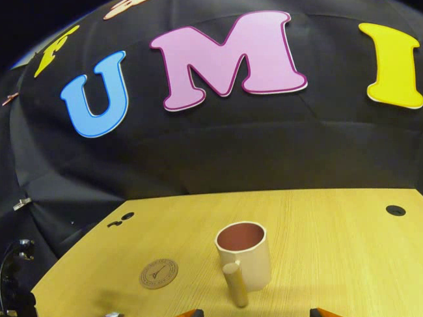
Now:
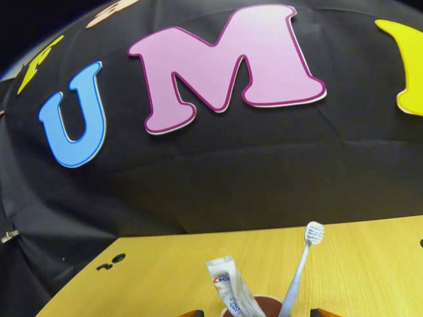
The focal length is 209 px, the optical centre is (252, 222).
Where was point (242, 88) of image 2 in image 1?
[242, 78]
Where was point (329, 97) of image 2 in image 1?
[310, 88]
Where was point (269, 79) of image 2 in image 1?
[264, 72]
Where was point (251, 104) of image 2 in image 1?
[248, 91]
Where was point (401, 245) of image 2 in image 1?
[369, 208]
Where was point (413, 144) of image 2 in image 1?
[382, 127]
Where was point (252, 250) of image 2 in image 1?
[243, 207]
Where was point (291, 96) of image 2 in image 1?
[279, 86]
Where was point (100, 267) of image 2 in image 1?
[110, 224]
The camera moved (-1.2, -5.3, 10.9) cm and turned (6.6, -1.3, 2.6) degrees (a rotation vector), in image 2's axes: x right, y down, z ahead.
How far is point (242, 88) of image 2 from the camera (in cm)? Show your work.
Match in image 1: (242, 78)
Lens distortion: too large to triangulate
Depth by eye ≈ 29.7 cm
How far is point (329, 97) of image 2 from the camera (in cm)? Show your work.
Match in image 1: (310, 88)
Lens distortion: too large to triangulate
Depth by eye ≈ 29.1 cm
